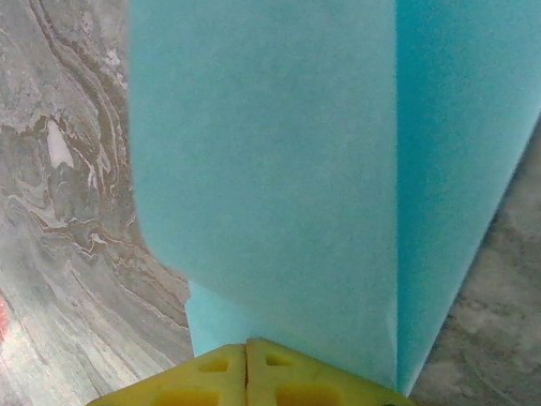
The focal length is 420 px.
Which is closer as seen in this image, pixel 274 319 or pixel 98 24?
pixel 274 319

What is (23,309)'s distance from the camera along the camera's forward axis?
252 millimetres

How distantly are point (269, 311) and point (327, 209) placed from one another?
0.093ft

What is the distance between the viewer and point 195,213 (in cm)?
9.7

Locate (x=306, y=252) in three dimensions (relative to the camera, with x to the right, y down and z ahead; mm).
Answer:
(6, 9, 76)

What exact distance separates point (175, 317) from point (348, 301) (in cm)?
6.3

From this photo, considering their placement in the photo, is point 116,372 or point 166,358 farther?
point 116,372

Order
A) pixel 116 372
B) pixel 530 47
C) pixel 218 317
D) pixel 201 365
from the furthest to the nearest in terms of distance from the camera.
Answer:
pixel 116 372 > pixel 218 317 > pixel 201 365 > pixel 530 47

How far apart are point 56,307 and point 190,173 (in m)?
0.15

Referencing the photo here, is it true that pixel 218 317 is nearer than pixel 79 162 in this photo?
Yes

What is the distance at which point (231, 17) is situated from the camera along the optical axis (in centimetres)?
7.5

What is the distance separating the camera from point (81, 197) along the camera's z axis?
0.467ft

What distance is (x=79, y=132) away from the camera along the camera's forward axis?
13.1 centimetres

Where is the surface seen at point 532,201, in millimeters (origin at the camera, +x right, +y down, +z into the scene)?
(30, 0, 50)

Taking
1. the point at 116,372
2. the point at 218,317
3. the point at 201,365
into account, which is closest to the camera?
the point at 201,365

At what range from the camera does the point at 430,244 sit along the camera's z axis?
60mm

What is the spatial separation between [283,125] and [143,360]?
0.348ft

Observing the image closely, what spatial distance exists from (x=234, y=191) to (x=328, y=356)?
0.04 metres

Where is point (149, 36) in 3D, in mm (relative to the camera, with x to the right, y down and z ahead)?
(-27, -38, 93)

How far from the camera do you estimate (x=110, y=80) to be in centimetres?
11.0

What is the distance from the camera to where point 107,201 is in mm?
129

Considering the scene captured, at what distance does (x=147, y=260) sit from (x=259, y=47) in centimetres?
7.3

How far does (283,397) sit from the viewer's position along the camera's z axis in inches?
2.79
